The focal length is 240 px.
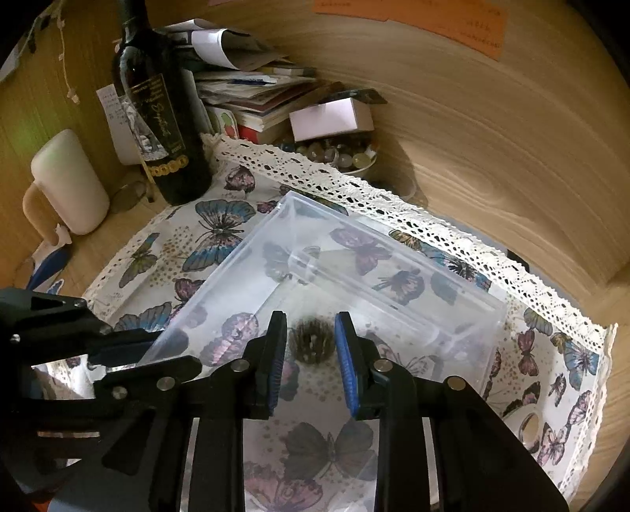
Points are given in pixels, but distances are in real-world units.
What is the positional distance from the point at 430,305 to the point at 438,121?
19.7 cm

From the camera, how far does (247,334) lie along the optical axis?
0.587 ft

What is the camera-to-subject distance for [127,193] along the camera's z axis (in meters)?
0.292

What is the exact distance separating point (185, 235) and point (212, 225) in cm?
3.2

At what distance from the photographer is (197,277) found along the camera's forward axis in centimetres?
20.4

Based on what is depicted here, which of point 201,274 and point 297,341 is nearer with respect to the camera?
point 297,341

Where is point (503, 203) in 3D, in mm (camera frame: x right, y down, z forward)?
(240, -71, 221)

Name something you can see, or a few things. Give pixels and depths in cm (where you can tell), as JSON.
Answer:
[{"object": "perforated metal ball", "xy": [311, 342], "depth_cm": 17.7}, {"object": "clear plastic box", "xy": [414, 291]}]

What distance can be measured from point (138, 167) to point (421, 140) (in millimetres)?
427

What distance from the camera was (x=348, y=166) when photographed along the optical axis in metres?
0.233

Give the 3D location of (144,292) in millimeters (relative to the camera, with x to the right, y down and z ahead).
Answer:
(-156, 29, 192)

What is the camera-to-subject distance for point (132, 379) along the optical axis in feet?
0.259

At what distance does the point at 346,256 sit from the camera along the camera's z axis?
8.44 inches

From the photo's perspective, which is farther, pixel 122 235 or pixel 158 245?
pixel 122 235

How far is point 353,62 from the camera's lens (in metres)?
0.204

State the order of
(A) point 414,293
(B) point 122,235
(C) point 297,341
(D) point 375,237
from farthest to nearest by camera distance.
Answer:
(B) point 122,235
(A) point 414,293
(C) point 297,341
(D) point 375,237

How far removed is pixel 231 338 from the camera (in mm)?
176

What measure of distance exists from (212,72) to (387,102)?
0.203 m
